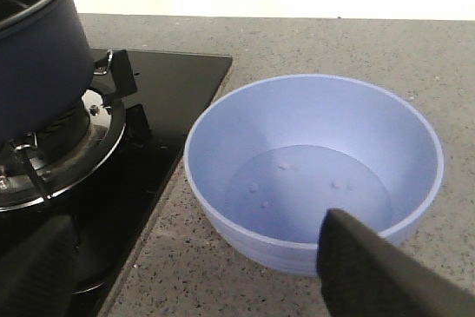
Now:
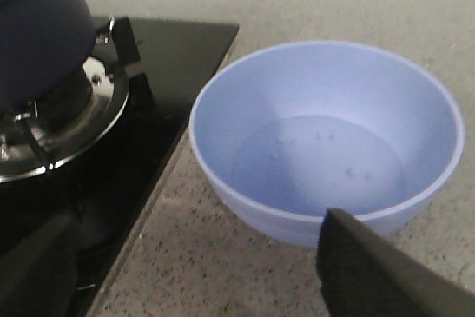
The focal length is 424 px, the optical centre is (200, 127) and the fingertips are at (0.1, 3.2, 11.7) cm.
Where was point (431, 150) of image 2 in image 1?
[415, 178]
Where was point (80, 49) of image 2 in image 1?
[79, 81]
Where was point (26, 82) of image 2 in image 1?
[27, 114]
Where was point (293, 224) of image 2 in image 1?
[286, 252]
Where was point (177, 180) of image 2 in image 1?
[172, 210]
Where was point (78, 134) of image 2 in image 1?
[76, 164]
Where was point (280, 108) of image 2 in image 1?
[272, 139]
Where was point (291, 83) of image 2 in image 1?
[282, 114]
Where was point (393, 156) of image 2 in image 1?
[380, 184]
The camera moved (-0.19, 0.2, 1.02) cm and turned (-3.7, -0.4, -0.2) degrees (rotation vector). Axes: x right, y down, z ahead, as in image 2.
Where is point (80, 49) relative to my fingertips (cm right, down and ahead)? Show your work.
Match in image 1: (79, 81)
Lens distortion: small
Without the rotation = (79, 81) rotated by (3.7, 0.4, 0.2) degrees = (81, 53)
Disparity in y = 53 - 49 = 4 px, too small to triangulate
Estimated depth ≈ 32.7 cm
Right of the camera = (x - centre x) · depth / focal length = (80 - 200) · 32.7 / 424 = -9.3 cm
Down from the camera = (y - centre y) · depth / focal length = (49 - 127) · 32.7 / 424 = -6.0 cm
From the fingertips = (right, down, depth) - fingertips = (-9.3, -6.0, 32.7) - (0.1, 3.2, 11.7) = (-9.4, -9.2, 21.0) cm
If I closed now, would that point be between the fingertips? no
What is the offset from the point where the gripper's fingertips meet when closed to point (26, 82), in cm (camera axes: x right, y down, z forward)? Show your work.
Match in image 1: (27, 114)
Lens distortion: small
Without the rotation = (27, 114) rotated by (3.7, 0.4, 0.2) degrees = (30, 86)
Disparity in x = 30 - 26 = 4 px, too small to triangulate
Estimated depth ≈ 29.7 cm
Right of the camera = (x - centre x) · depth / focal length = (26 - 200) · 29.7 / 424 = -12.2 cm
Down from the camera = (y - centre y) · depth / focal length = (82 - 127) · 29.7 / 424 = -3.2 cm
From the fingertips = (right, down, depth) - fingertips = (-12.2, -3.2, 29.7) - (0.1, 3.2, 11.7) = (-12.3, -6.4, 18.0) cm
If I closed now, would that point be between the fingertips? no
